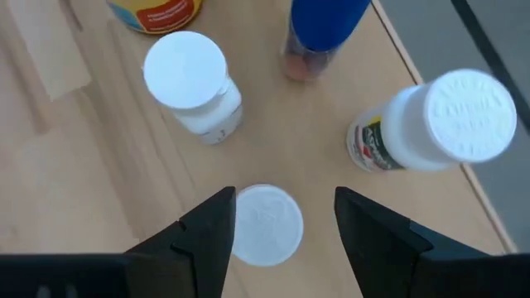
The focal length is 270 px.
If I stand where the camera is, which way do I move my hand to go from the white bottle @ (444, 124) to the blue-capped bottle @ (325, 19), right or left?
left
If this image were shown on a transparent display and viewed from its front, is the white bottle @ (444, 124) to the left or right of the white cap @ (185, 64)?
right
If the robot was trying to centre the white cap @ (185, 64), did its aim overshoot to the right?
yes
